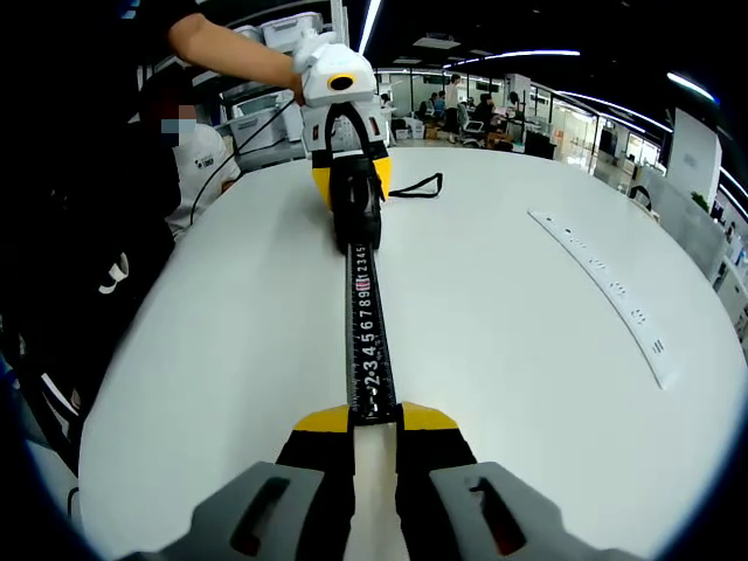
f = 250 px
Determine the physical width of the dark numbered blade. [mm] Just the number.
23

